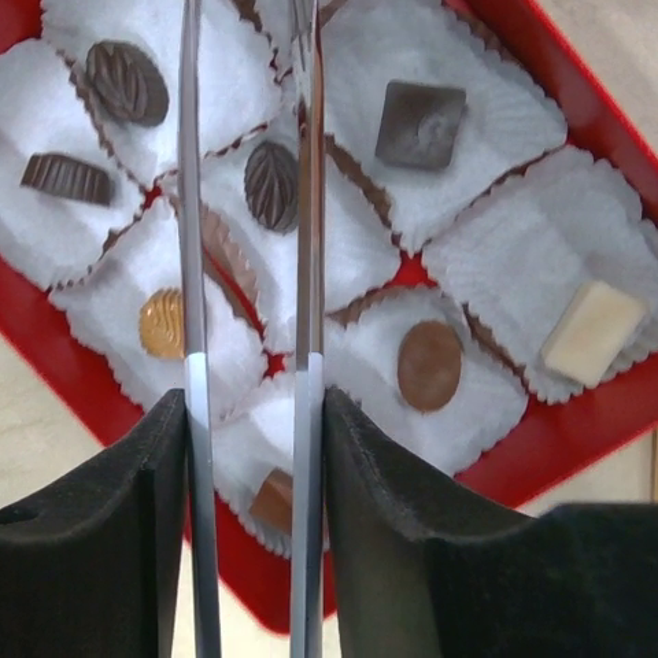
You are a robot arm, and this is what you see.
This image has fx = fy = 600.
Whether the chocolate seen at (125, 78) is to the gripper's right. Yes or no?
No.
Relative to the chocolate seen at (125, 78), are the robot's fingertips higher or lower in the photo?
In the photo, the robot's fingertips appear lower than the chocolate seen at (125, 78).
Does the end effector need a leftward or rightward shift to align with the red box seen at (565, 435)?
Right, no doubt.
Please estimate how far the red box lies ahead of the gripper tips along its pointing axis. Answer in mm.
Approx. 23 mm.
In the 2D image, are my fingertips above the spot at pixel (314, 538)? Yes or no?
Yes.
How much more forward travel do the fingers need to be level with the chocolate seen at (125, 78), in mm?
Looks like 139 mm.
